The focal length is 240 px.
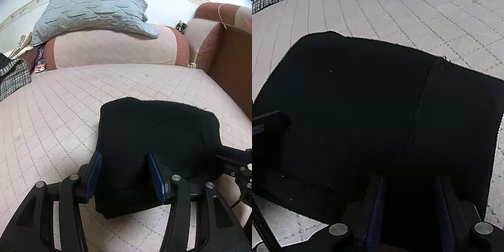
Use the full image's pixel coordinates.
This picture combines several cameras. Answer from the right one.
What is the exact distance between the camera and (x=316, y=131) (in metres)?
0.17

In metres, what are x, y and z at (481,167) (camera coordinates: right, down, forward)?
(0.060, 0.025, 0.134)

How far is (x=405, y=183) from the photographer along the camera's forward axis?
0.14 metres

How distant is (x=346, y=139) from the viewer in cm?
15.7

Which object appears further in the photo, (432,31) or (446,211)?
(432,31)

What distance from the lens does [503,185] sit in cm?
14.8

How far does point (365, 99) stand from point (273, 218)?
4.29 inches

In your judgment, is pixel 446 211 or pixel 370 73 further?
pixel 370 73

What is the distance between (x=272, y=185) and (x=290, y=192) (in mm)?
16

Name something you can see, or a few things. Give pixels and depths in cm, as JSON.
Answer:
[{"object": "pants", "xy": [364, 98], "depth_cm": 16.5}]

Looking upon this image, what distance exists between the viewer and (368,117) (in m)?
0.16

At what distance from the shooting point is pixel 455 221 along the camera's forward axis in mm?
82

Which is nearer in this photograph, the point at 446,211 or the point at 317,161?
the point at 446,211

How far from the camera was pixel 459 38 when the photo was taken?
0.24 meters

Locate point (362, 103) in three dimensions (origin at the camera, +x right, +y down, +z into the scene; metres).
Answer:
(-0.011, -0.015, 0.164)

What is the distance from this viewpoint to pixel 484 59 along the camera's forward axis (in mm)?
221

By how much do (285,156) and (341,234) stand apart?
103 mm

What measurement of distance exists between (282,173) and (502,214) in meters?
0.15
